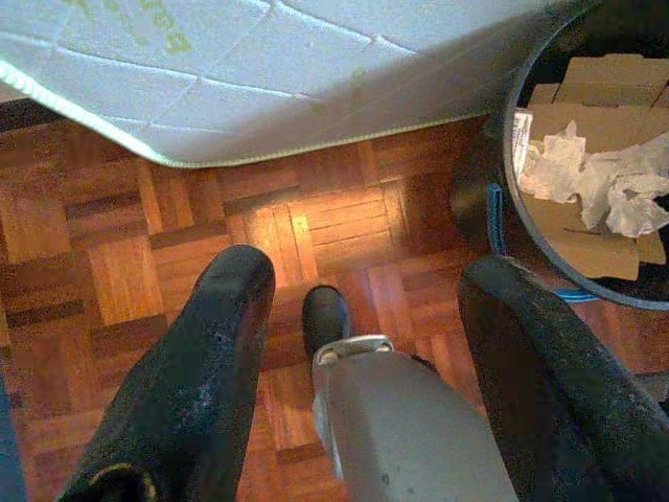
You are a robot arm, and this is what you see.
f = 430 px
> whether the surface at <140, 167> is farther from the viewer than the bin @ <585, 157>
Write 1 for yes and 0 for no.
1
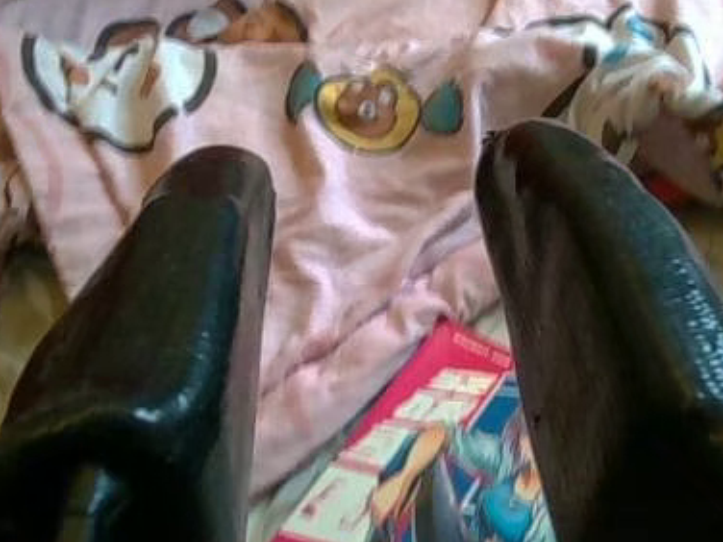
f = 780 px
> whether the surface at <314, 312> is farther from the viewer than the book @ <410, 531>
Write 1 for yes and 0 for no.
1
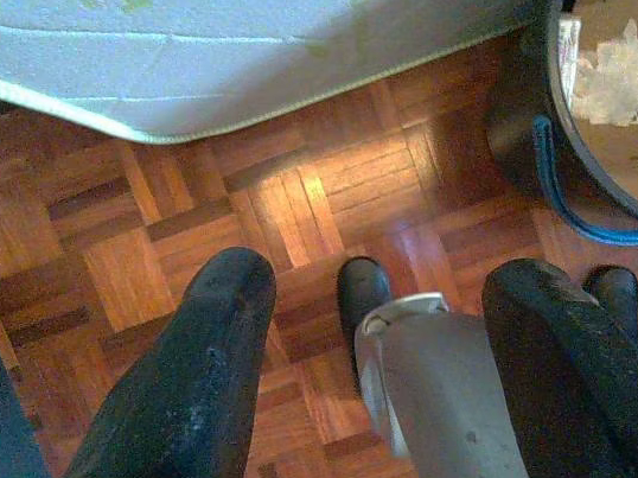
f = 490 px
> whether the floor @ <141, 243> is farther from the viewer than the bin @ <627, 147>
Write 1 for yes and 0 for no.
1
